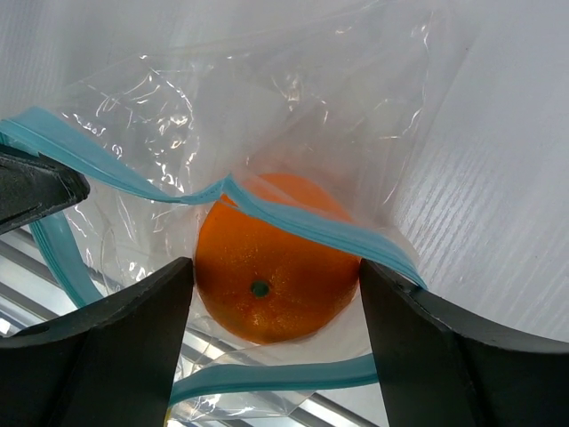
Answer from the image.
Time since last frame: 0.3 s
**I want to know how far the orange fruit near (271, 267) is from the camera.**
0.135 meters.

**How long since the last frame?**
0.3 s

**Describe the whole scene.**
Black gripper fingers reach in from the left and bottom around an open clear plastic bag with blue-green edging. A round orange fruit with a small green stem spot sits inside the bag. The surface behind is pale grey, with metallic bars at the lower left.

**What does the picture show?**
A gripper with black fingers is at a clear plastic bag with blue-green edging that has an orange fruit inside.

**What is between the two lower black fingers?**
An orange fruit

